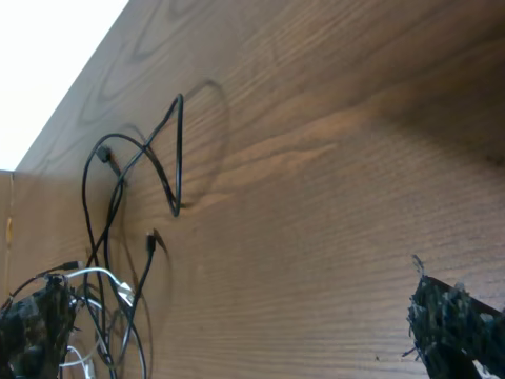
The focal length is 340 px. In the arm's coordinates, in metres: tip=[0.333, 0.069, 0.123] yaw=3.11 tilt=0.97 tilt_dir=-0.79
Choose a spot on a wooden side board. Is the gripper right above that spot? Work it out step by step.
Wooden side board: at (378, 145)
Spot straight below the gripper: (412, 281)
Gap right in the picture ≈ -0.012 m
Gap up in the picture ≈ 0.079 m
Picture right, in the arm's axes = (cos(yaw), sin(yaw)) = (cos(3.11), sin(3.11)) = (-1.000, 0.032)
Picture up, in the arm's axes = (-sin(yaw), cos(yaw)) = (-0.032, -1.000)
Move = gap right · picture right + gap up · picture up = -0.012 · (-1.000, 0.032) + 0.079 · (-0.032, -1.000) = (0.009, -0.079) m
Goal = tip + move = (0.333, 0.069) + (0.009, -0.079) = (0.342, -0.010) m
Distance to move = √(0.009² + (-0.079)²) = 0.080 m
Lined up (within 0.02 m)? 0.080 ≥ 0.02, so no
